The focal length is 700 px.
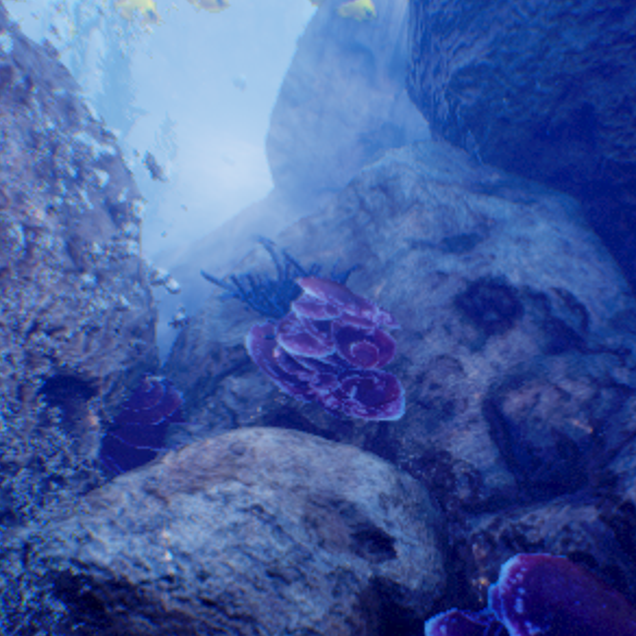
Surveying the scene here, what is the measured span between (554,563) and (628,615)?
1.50ft

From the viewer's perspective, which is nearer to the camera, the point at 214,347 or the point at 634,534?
the point at 634,534

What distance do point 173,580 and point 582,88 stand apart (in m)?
4.81

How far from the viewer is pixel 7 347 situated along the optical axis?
173 inches

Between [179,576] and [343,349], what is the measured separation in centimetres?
207

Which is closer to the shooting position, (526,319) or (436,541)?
(436,541)

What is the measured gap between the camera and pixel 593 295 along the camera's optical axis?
5.48m

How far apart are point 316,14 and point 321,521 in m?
10.5

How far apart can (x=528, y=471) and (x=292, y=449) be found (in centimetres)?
187

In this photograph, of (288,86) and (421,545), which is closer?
(421,545)

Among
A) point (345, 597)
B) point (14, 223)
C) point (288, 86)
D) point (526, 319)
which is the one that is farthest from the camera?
point (288, 86)

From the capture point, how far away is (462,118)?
6.82 meters

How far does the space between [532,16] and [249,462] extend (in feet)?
14.6

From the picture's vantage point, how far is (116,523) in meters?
3.33

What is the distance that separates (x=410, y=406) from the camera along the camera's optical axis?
5.07m

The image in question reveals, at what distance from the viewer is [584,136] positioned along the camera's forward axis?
5846mm

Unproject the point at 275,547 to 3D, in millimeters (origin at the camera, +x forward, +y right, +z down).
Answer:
(3325, -196, 1127)

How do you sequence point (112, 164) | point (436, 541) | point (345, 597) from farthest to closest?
1. point (112, 164)
2. point (436, 541)
3. point (345, 597)

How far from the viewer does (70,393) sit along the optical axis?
4.99 metres

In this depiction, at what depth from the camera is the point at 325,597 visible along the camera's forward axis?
330cm

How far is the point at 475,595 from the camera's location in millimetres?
4002

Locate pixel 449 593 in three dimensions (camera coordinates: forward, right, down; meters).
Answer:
(3.99, 0.80, 1.69)

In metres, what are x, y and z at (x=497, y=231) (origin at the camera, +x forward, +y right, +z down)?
(6.21, 1.63, -0.74)
